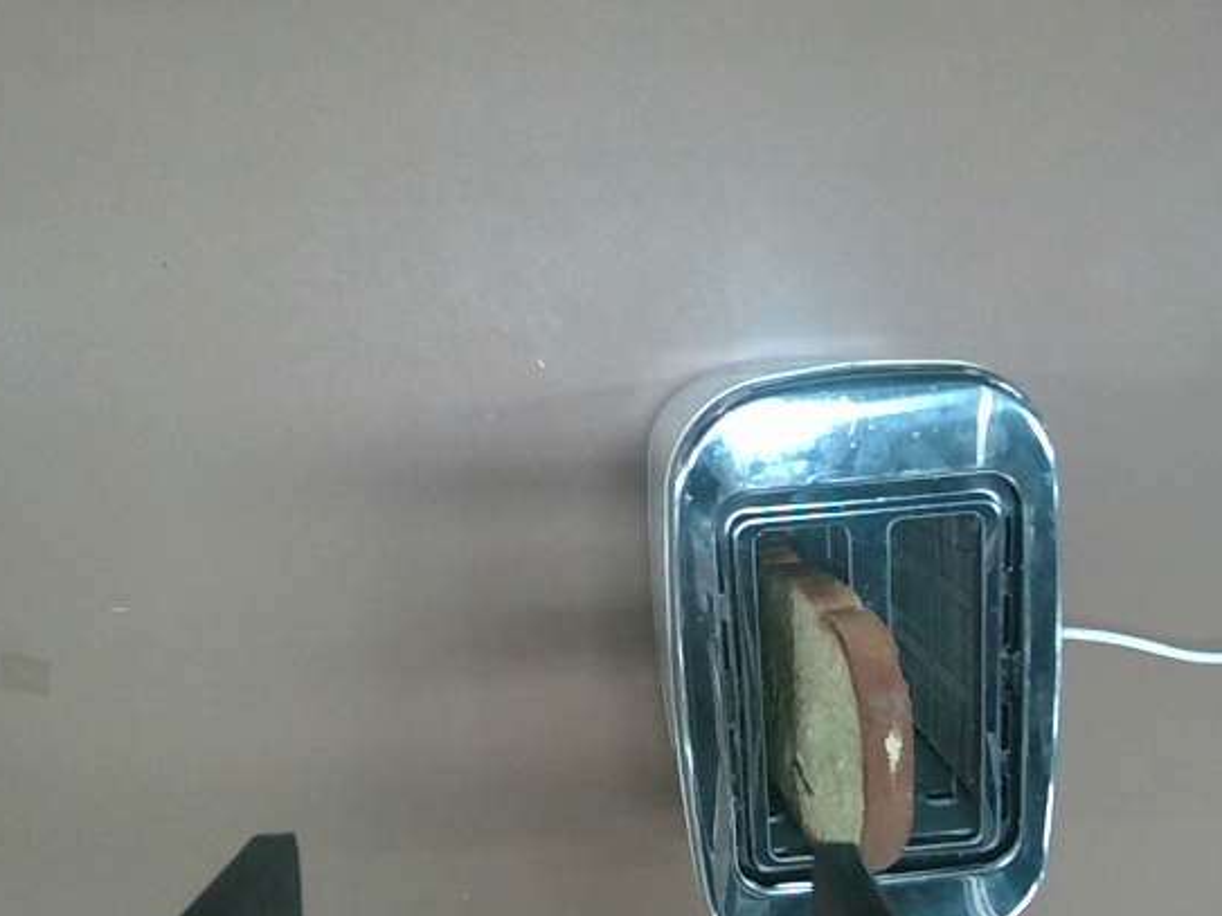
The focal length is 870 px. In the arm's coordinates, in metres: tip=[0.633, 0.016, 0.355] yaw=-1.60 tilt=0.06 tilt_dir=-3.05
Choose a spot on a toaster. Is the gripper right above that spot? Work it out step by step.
Toaster: pixel (840, 417)
Spot straight below the gripper: (594, 541)
Error right in the image ≈ 0.096 m
Error up in the image ≈ 0.076 m
Image right, in the arm's axes = (cos(yaw), sin(yaw)) = (cos(-1.60), sin(-1.60)) = (-0.029, -1.000)
Image up, in the arm's axes = (-sin(yaw), cos(yaw)) = (1.000, -0.029)
Move = error right · image right + error up · image up = 0.096 · (-0.029, -1.000) + 0.076 · (1.000, -0.029) = (0.073, -0.098) m
New position = tip + move = (0.633, 0.016) + (0.073, -0.098) = (0.706, -0.082) m
Distance to move = √(0.073² + (-0.098)²) = 0.122 m
Lined up (within 0.02 m)? 0.122 ≥ 0.02, so no
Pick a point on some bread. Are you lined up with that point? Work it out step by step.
Bread: pixel (831, 707)
Spot straight below the gripper: (594, 541)
Error right in the image ≈ 0.090 m
Error up in the image ≈ -0.028 m
Image right, in the arm's axes = (cos(yaw), sin(yaw)) = (cos(-1.60), sin(-1.60)) = (-0.029, -1.000)
Image up, in the arm's axes = (-sin(yaw), cos(yaw)) = (1.000, -0.029)
Move = error right · image right + error up · image up = 0.090 · (-0.029, -1.000) + (-0.028) · (1.000, -0.029) = (-0.031, -0.089) m
New position = tip + move = (0.633, 0.016) + (-0.031, -0.089) = (0.602, -0.073) m
Distance to move = √((-0.031)² + (-0.089)²) = 0.094 m
Lined up (within 0.02 m)? 0.094 ≥ 0.02, so no
